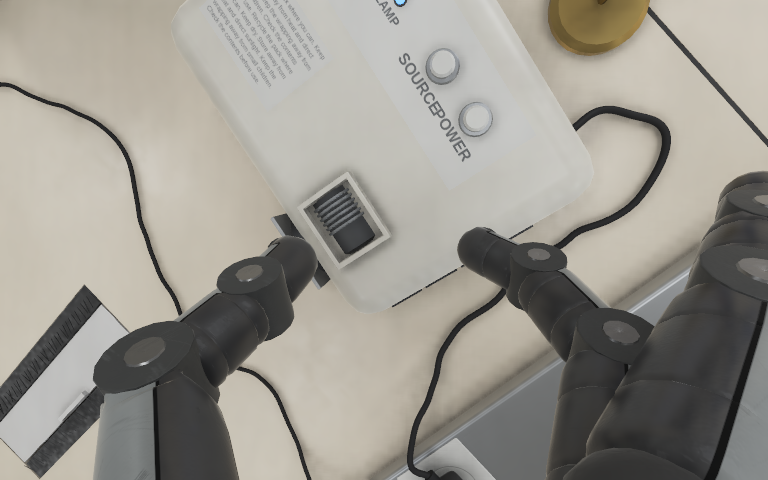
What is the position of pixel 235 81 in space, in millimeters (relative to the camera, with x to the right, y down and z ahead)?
(-106, -113, 265)

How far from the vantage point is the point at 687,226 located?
12.31 inches

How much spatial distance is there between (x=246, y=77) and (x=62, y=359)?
0.439 meters

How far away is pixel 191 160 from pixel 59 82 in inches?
6.50

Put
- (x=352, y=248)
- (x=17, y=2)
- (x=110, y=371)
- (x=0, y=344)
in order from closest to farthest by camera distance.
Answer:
(x=110, y=371) → (x=352, y=248) → (x=17, y=2) → (x=0, y=344)

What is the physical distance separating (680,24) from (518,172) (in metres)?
0.192

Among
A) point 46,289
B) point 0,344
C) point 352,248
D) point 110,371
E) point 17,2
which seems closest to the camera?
point 110,371

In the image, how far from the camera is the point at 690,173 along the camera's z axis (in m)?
0.305

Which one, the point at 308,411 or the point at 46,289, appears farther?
the point at 46,289

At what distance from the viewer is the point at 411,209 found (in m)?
0.261

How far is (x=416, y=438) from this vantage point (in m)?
0.393

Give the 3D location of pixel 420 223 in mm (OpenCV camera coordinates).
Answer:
(26, -12, 262)

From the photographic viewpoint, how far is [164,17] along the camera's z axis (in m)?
0.356

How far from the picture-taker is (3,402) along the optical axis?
0.487m

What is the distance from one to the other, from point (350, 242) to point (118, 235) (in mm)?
303

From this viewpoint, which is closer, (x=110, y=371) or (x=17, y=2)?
(x=110, y=371)

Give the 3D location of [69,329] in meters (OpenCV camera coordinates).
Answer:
(-0.376, 0.107, 0.443)

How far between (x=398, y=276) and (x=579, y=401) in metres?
0.203

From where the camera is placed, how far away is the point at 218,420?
0.252 ft

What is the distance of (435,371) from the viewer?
1.179 ft

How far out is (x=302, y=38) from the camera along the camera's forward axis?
252 millimetres

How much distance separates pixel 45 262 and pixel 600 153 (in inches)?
23.55

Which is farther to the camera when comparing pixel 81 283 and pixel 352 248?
pixel 81 283
